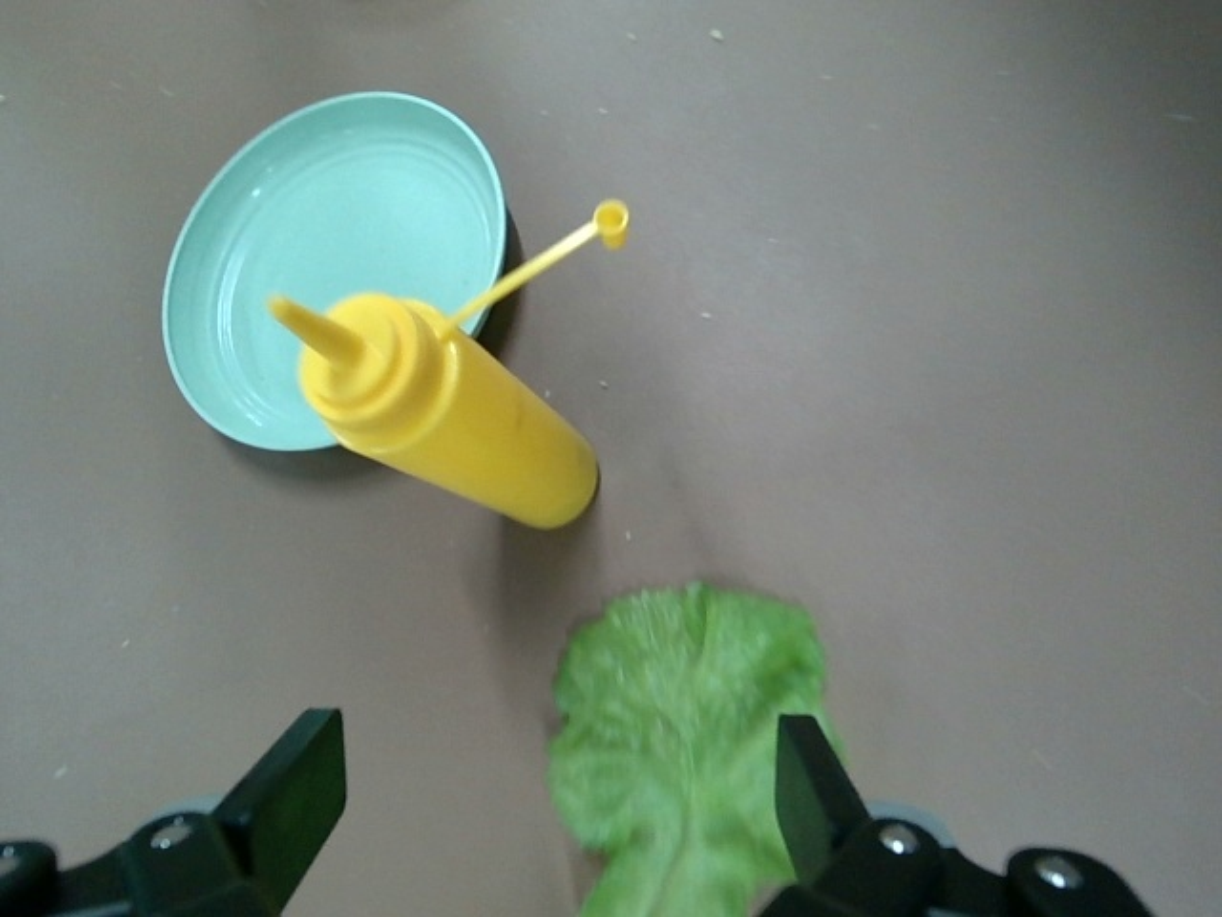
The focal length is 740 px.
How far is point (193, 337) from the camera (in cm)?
39.4
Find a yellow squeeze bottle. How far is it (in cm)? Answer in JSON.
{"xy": [405, 390], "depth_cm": 18.7}
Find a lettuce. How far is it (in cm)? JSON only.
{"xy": [676, 686], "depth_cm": 27.2}
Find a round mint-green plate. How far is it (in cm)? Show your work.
Location: (363, 191)
Edges: (186, 398), (460, 121)
Span in the image = √((460 − 186)² + (398 − 121)²) = 390 px
Physical span ≈ 19.7 cm
Depth = focal length × physical span ÷ span in the image = 740 × 19.7 ÷ 390 = 37.4 cm
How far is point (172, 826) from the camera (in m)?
0.11
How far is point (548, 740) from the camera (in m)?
0.30
